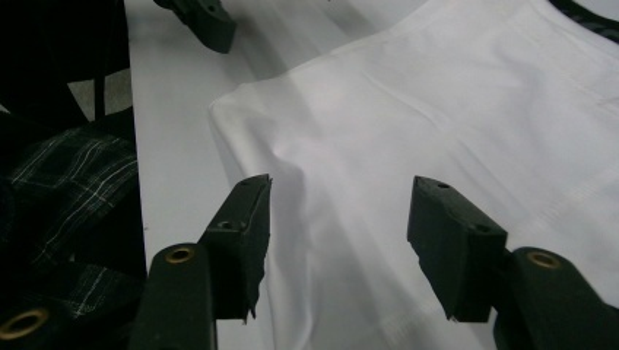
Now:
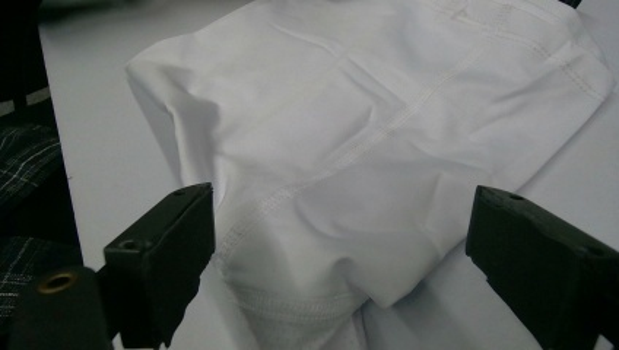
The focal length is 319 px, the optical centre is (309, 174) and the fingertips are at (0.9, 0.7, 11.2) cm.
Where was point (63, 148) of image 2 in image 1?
[141, 190]
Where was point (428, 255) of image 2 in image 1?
out of view
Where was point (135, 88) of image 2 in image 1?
[216, 133]
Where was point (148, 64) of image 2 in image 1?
[232, 111]
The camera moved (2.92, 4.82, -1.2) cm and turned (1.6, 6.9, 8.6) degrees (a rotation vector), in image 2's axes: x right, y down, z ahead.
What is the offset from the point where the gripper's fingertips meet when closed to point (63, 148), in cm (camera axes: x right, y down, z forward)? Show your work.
Same point in image 1: (141, 190)
Lens distortion: small
Corrected for the turn = (141, 190) rotated by (-1.6, -6.9, -8.6) degrees = (93, 230)
Disparity in y = 230 - 148 = 82 px
Pixels from centre = 230 - 174 = 56 px
Depth = (focal length * move down - pixels from centre * move ahead) / disparity = (319 * 4.82 - 56 * (-1.2)) / 82 = (1537.58 - (-67.2)) / 82 = 1604.78 / 82 = 19.6 cm
Right of the camera ≈ -15.3 cm
Down from the camera ≈ -1.7 cm
Offset = (right, down, depth) - fingertips = (-15.3, -1.7, 19.6) - (0.9, 0.7, 11.2) = (-16.2, -2.4, 8.4) cm
Between the fingers? no
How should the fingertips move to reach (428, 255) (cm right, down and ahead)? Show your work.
Same point in image 1: out of view, so can't triangulate
Estimated depth ≈ 11.8 cm
Right of the camera = (x - centre x) * depth / focal length = (428 - 309) * 11.8 / 319 = 4.4 cm
Down from the camera = (y - centre y) * depth / focal length = (255 - 174) * 11.8 / 319 = 3.0 cm
Offset = (right, down, depth) - fingertips = (4.4, 3.0, 11.8) - (0.9, 0.7, 11.2) = (3.5, 2.3, 0.6) cm
Between the fingers? no
